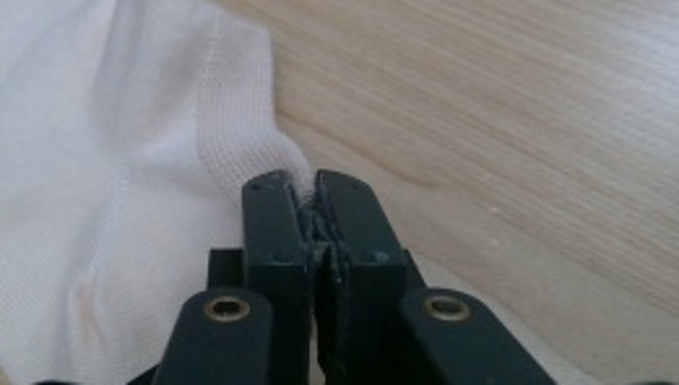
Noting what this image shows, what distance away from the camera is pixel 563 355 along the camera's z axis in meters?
0.112

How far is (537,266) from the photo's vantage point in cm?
12.1

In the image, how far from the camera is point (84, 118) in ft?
0.396

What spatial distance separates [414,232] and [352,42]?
0.055m

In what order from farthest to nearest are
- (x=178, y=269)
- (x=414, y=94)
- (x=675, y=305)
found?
(x=414, y=94) > (x=675, y=305) > (x=178, y=269)

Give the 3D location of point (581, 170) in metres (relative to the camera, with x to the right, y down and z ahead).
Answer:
(0.052, -0.005, 0.133)

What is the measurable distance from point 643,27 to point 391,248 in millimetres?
113

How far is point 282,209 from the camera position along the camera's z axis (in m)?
0.091

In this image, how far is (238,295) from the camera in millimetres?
72

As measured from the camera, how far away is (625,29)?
15.5 cm

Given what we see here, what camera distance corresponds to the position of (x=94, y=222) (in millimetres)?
102

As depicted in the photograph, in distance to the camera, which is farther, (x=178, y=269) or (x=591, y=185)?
(x=591, y=185)

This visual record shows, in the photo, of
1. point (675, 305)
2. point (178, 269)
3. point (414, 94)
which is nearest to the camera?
point (178, 269)

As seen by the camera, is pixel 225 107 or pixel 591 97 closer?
pixel 225 107

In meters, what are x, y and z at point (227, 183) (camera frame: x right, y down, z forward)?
(-0.022, -0.002, 0.108)

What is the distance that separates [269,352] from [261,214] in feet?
0.098

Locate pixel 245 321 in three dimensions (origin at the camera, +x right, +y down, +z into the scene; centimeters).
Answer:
(-1.2, 1.6, 6.8)

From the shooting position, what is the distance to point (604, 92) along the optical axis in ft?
0.474

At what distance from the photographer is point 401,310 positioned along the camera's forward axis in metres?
0.074

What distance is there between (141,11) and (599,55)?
11.6cm

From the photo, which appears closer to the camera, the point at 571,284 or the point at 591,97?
the point at 571,284

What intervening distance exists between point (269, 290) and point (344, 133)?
0.209 feet

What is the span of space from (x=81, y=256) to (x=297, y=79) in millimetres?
70
